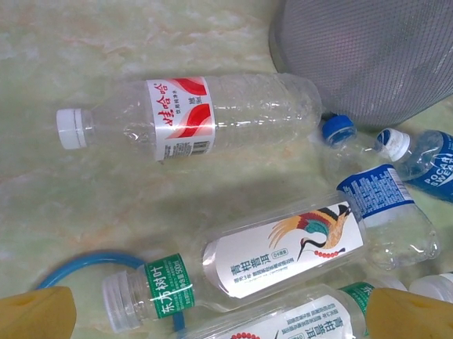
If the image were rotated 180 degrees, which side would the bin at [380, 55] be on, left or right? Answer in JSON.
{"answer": "left"}
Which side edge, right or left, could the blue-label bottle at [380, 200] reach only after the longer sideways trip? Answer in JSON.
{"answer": "left"}
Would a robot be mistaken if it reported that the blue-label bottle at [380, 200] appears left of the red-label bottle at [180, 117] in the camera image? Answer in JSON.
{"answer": "yes"}
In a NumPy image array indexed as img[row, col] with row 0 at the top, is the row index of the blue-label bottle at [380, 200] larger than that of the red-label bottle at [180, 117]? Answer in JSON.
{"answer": "yes"}
